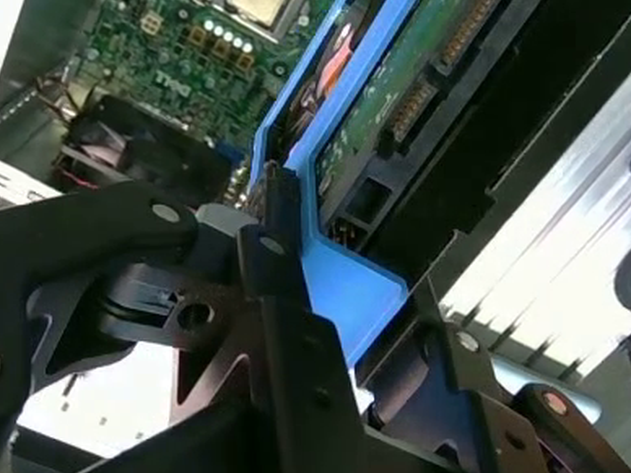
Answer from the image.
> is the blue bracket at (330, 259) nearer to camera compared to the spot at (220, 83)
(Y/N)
Y
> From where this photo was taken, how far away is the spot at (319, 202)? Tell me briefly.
Depth: 5.7 in.
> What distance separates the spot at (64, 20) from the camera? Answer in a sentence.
The camera is 15.4 in from the spot at (64, 20).
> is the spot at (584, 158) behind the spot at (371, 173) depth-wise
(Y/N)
Y
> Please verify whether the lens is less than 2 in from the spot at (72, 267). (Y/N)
N
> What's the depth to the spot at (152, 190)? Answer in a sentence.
The camera is 4.4 in from the spot at (152, 190).
